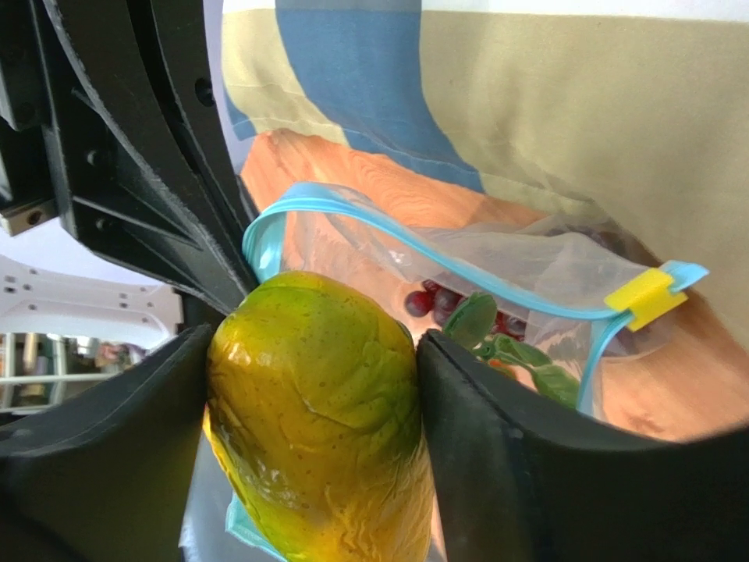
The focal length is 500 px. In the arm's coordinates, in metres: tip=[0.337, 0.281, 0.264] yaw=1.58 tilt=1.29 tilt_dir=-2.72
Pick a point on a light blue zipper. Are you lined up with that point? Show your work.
Light blue zipper: at (268, 227)
Where the gripper would land, going straight down: (662, 354)
Gap right in the image ≈ -0.017 m
Gap up in the image ≈ 0.037 m
Image right, in the arm's axes = (cos(yaw), sin(yaw)) = (cos(1.58), sin(1.58)) = (-0.009, 1.000)
Image up, in the arm's axes = (-sin(yaw), cos(yaw)) = (-1.000, -0.009)
Move = gap right * image right + gap up * image up = -0.017 * (-0.009, 1.000) + 0.037 * (-1.000, -0.009) = (-0.037, -0.017) m
Goal = tip + move = (0.337, 0.281) + (-0.037, -0.017) = (0.300, 0.264) m
Distance to move = sqrt((-0.037)^2 + (-0.017)^2) = 0.041 m
Lined up (within 0.02 m)? 0.041 >= 0.02, so no
